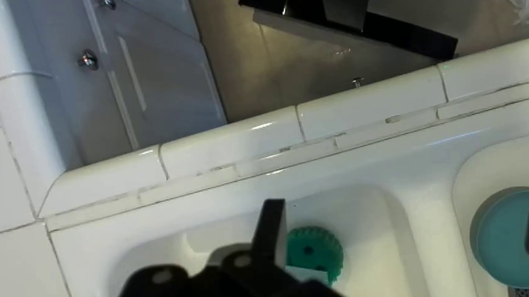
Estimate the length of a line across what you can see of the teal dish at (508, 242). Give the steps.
Actual size ≈ 14.8 cm
Edge pixels: (508, 187), (509, 286)
Apparent size = sqrt((509 - 508)^2 + (286 - 187)^2) = 99 px
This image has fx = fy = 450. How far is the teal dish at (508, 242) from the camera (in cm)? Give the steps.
Depth = focal length * actual size / apparent size = 450 * 14.8 / 99 = 67.3 cm
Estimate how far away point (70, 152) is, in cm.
53.8
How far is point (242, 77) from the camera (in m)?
1.377
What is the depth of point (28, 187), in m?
0.505
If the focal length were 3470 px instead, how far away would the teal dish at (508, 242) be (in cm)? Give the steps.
Depth = focal length * actual size / apparent size = 3470 * 14.8 / 99 = 518.7 cm
